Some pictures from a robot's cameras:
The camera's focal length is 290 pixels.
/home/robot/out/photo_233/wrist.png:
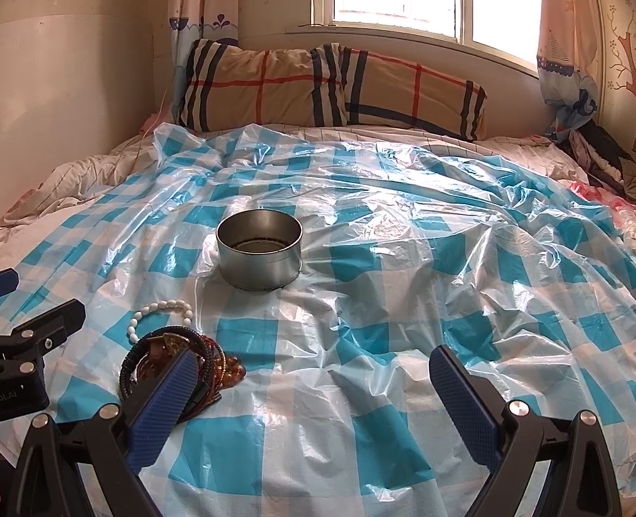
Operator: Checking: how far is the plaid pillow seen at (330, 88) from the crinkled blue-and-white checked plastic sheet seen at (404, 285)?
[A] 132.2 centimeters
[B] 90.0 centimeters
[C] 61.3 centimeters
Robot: [B]
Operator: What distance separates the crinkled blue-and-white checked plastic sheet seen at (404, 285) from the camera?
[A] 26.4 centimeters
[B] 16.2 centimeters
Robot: [A]
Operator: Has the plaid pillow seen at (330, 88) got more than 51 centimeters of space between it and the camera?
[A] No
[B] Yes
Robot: [B]
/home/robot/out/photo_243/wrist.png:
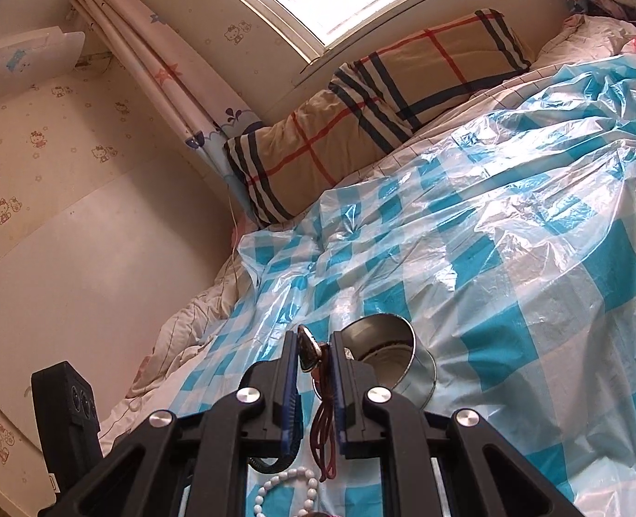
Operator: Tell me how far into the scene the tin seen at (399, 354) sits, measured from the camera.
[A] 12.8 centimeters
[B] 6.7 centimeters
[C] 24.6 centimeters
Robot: [C]
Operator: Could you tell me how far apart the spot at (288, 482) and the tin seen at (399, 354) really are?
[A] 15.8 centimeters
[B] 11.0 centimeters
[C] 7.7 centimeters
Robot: [A]
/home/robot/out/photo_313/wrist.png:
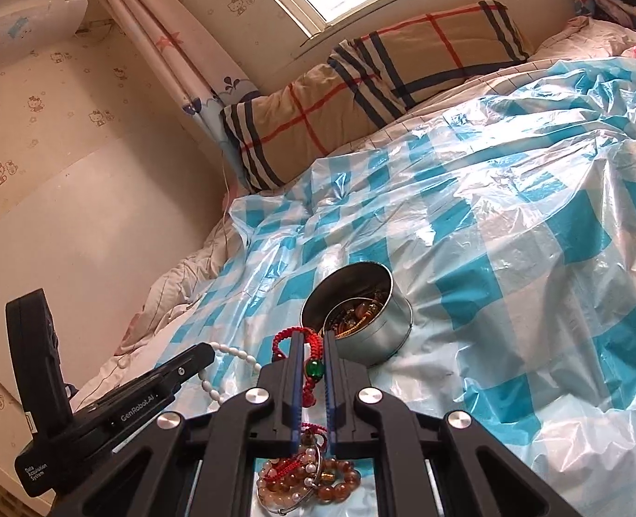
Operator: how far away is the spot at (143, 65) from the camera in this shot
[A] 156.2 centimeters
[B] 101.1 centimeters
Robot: [B]
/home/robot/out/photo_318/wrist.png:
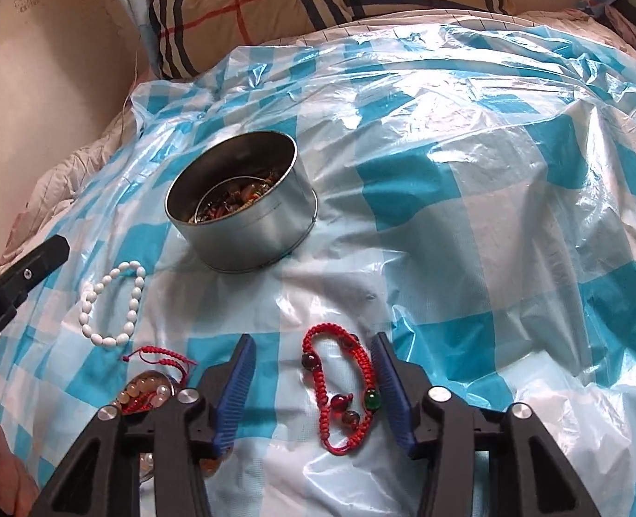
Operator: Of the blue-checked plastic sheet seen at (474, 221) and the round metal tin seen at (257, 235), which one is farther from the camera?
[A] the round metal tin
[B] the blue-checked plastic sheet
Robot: [A]
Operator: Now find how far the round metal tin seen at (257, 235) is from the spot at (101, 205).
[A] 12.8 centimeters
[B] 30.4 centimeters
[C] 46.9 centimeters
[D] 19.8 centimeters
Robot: [B]
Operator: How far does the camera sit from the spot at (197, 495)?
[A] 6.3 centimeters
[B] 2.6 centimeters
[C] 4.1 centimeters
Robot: [C]
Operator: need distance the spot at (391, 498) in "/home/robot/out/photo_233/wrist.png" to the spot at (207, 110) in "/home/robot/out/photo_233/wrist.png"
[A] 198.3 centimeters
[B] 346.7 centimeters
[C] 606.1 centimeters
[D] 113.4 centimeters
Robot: [D]
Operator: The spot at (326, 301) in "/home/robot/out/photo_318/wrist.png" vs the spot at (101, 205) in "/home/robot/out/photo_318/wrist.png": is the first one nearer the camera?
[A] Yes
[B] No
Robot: [A]
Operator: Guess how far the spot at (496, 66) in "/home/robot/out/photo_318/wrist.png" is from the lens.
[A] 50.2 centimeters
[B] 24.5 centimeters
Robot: [B]
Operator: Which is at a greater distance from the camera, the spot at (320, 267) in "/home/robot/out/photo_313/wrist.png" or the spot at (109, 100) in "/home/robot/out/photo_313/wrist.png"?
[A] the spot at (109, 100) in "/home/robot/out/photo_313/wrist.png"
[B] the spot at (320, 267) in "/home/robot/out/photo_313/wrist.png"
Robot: [A]
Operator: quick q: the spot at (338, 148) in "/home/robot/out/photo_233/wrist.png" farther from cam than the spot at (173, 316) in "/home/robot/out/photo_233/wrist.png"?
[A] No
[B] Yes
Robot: [B]
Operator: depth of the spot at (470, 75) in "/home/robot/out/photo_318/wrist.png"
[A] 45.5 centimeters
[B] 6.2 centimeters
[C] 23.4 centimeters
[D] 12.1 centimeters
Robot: [C]
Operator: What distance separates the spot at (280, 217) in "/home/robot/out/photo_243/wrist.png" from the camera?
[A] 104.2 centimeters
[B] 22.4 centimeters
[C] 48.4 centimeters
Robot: [A]
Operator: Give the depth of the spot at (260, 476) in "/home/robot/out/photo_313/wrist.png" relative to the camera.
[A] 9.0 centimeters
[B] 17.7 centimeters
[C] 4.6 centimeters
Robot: [B]
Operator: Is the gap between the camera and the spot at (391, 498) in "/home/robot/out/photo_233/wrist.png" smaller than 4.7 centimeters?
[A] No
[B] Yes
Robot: [A]
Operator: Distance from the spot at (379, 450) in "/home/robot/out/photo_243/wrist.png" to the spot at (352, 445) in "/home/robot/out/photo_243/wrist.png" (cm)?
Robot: 0.8 centimeters.
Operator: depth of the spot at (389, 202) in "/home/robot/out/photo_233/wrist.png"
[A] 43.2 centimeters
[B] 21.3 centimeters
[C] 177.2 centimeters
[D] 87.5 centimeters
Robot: [A]
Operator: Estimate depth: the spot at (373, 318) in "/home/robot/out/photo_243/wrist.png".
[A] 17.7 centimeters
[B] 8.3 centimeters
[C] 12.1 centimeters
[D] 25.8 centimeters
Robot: [D]
